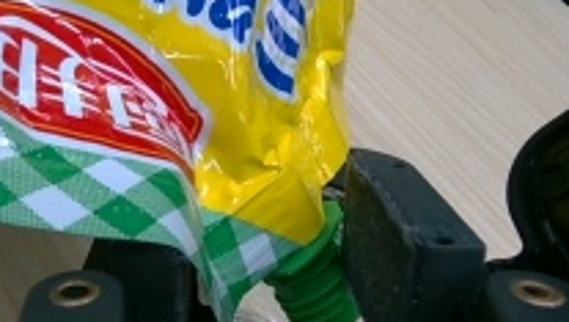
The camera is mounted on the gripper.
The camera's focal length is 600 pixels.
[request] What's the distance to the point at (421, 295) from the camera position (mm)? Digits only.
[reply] 77
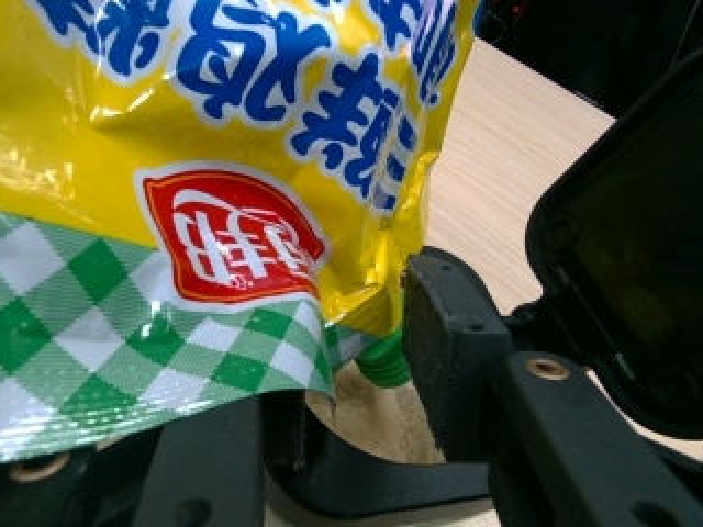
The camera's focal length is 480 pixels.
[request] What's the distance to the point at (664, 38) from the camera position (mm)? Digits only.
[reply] 1598
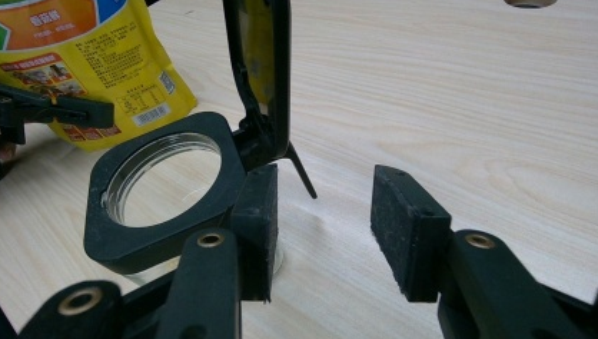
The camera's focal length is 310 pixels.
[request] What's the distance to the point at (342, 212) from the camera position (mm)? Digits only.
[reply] 211
